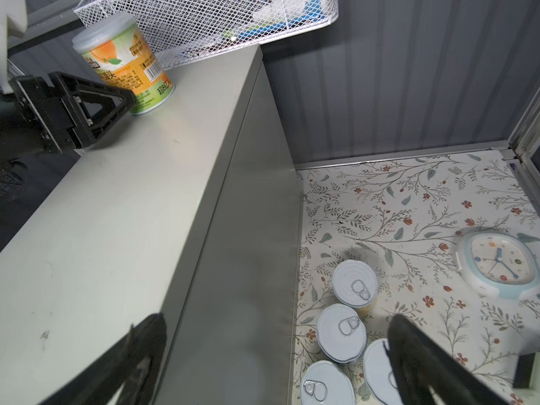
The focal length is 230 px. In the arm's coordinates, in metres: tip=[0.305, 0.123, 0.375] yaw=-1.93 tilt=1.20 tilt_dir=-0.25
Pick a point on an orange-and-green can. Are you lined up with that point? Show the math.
Orange-and-green can: at (126, 59)
Spot straight below the gripper: (336, 384)
Offset right in the picture ~ -0.167 m
Offset up in the picture ~ 0.273 m
Picture right, in the arm's axes = (cos(yaw), sin(yaw)) = (cos(-1.93), sin(-1.93)) = (-0.352, -0.936)
Picture up, in the arm's axes = (-sin(yaw), cos(yaw)) = (0.936, -0.352)
Move = offset right * picture right + offset up * picture up = -0.167 * (-0.352, -0.936) + 0.273 * (0.936, -0.352) = (0.314, 0.060) m
Target = tip + move = (0.305, 0.123) + (0.314, 0.060) = (0.619, 0.183) m
Distance to move = sqrt(0.314**2 + 0.060**2) = 0.320 m
Lined up (within 0.02 m)? 0.320 >= 0.02, so no
